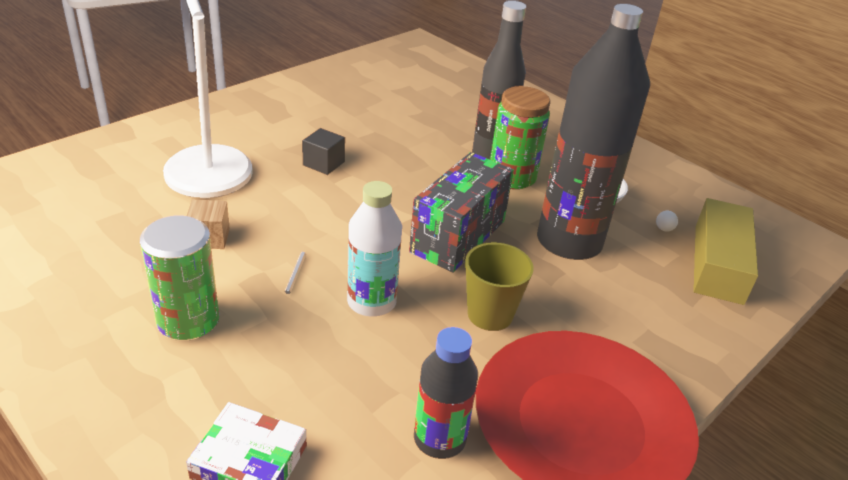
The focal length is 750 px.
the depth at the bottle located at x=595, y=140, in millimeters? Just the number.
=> 852
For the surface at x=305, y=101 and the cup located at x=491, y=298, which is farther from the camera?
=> surface at x=305, y=101
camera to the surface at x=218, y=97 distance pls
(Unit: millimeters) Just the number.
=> 1213
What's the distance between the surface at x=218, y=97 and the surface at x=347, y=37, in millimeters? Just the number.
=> 2062
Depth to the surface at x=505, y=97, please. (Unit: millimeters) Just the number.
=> 1008
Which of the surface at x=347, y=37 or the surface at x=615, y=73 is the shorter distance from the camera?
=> surface at x=615, y=73
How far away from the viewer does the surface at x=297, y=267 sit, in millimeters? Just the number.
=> 894
